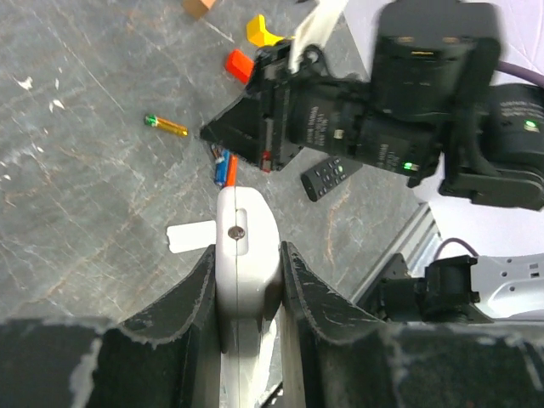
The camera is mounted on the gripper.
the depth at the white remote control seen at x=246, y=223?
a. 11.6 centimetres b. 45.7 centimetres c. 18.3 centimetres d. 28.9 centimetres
a.
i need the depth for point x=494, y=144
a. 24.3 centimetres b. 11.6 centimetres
a.
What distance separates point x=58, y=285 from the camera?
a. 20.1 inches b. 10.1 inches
b.
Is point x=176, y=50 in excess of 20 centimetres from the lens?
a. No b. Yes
b.
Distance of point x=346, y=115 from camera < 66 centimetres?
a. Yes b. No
a.
